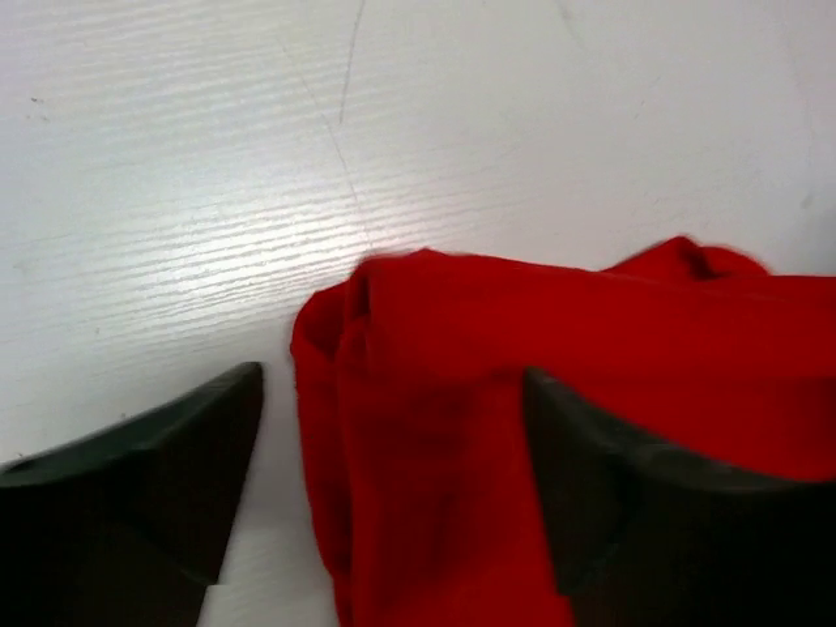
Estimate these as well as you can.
Need depth of the cloth at (709, 352) from the camera. In cm, please. Round it. Say it as you would aloud.
Twenty-two centimetres.

Left/right offset of the cloth at (709, 352) with respect to the end effector? In cm, please. Round it. Say it as you would aloud.
Right by fourteen centimetres.

